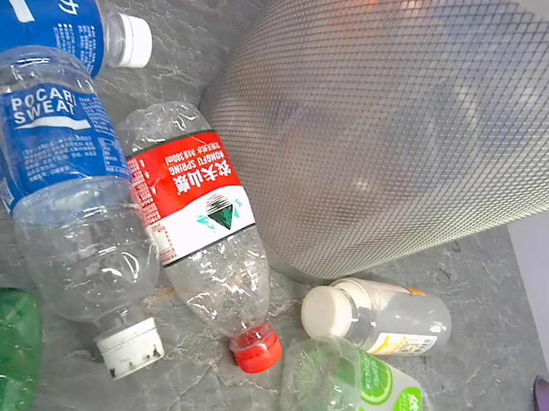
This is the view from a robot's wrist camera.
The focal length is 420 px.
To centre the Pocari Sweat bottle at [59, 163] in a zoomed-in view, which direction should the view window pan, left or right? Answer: left
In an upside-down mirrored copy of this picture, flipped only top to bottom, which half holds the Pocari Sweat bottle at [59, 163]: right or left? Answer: left
